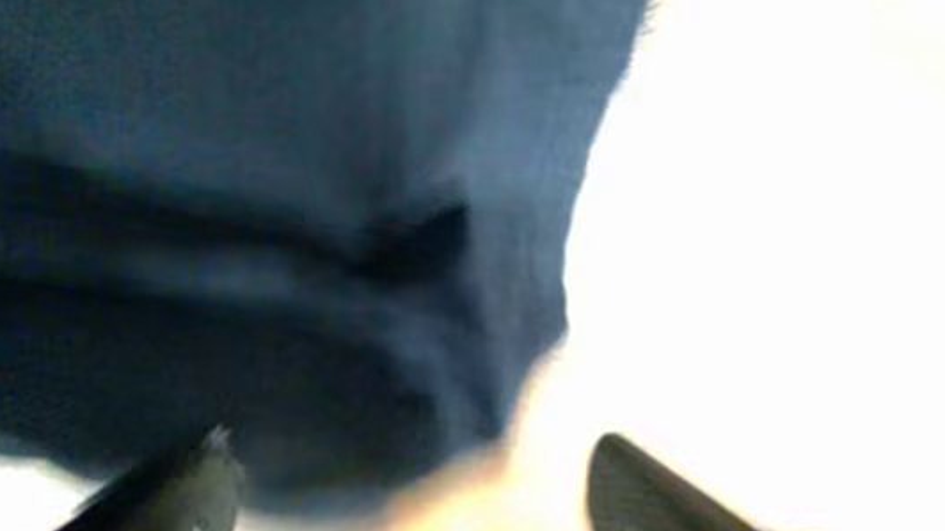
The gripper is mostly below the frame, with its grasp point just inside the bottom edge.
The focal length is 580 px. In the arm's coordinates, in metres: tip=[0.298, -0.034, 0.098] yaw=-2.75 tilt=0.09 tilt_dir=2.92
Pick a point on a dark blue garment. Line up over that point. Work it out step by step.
Dark blue garment: at (341, 308)
Spot straight below the gripper: (387, 260)
Gap right in the image ≈ -0.017 m
Gap up in the image ≈ -0.017 m
Image right, in the arm's axes = (cos(yaw), sin(yaw)) = (cos(-2.75), sin(-2.75)) = (-0.924, -0.382)
Image up, in the arm's axes = (-sin(yaw), cos(yaw)) = (0.382, -0.924)
Move = gap right · image right + gap up · image up = -0.017 · (-0.924, -0.382) + (-0.017) · (0.382, -0.924) = (0.009, 0.022) m
Goal = tip + move = (0.298, -0.034) + (0.009, 0.022) = (0.307, -0.012) m
Distance to move = √(0.009² + 0.022²) = 0.024 m
Lined up already (within 0.02 m)? 0.024 ≥ 0.02, so no
